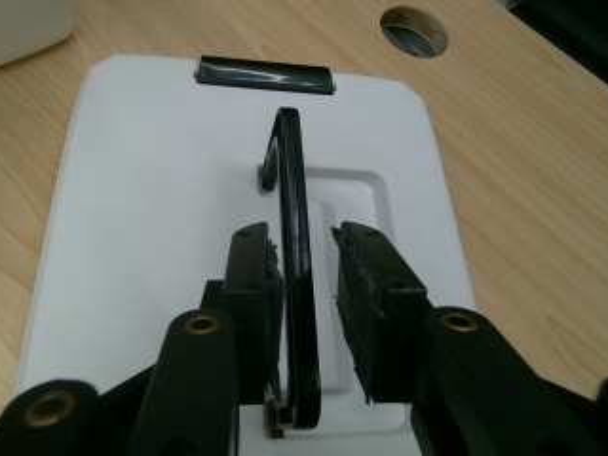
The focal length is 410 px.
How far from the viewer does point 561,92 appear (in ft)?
0.97

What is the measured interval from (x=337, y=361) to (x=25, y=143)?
0.579 feet

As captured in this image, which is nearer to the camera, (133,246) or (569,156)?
(133,246)

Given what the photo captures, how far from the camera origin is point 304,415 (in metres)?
0.08

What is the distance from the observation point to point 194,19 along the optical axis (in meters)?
0.25

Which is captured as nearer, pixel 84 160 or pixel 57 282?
pixel 57 282

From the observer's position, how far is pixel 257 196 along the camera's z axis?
17.8cm

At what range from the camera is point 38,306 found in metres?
0.14

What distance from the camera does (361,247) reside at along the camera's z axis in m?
0.09

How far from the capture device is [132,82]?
0.19 m

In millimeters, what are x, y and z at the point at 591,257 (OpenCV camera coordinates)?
(158, 16, 241)

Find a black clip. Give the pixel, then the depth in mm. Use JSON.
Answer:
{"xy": [265, 75], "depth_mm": 202}

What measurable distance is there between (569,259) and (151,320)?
21.9cm

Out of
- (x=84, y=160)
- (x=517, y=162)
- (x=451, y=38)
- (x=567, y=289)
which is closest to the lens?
(x=84, y=160)

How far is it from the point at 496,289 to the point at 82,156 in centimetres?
20.6

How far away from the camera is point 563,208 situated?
0.25 m

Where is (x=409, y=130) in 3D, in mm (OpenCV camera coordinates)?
(53, -49, 213)

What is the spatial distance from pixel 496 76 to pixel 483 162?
7.5cm
